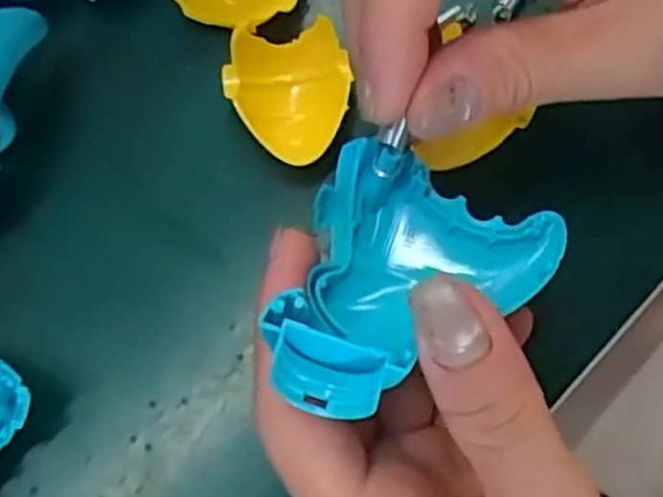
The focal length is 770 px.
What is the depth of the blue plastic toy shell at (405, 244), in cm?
17.4
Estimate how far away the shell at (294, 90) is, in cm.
24.0
